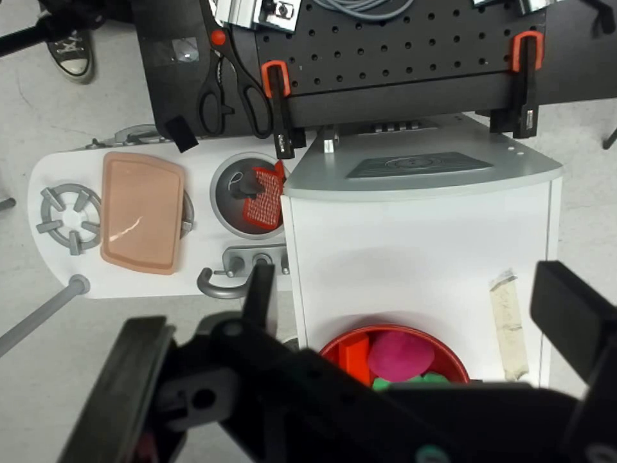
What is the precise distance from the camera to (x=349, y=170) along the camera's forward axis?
49.7 cm

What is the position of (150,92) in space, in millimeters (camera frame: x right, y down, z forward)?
(-187, -166, 567)

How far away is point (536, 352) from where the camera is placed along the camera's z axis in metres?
0.473

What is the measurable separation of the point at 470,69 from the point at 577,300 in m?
0.434

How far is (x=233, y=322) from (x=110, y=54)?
51.91 inches

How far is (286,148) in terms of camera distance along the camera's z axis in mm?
522

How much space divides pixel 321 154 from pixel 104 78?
0.934 meters

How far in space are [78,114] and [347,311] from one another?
44.65 inches

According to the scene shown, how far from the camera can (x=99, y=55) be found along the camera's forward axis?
1246 millimetres

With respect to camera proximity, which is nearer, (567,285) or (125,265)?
(567,285)

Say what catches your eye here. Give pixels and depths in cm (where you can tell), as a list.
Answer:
- sink (226, 209): 88.8 cm
- white table (200, 168): 85.7 cm
- pink tray (143, 212): 87.2 cm
- toy (431, 379)

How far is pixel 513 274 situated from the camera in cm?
45.1

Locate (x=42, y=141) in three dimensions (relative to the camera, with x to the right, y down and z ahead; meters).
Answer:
(-0.748, -0.255, 1.352)

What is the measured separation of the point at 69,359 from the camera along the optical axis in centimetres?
160.0

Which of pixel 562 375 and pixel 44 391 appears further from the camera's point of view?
pixel 44 391

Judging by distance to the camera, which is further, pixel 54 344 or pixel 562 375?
pixel 54 344

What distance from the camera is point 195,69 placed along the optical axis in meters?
0.549

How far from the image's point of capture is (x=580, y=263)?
127.2 centimetres
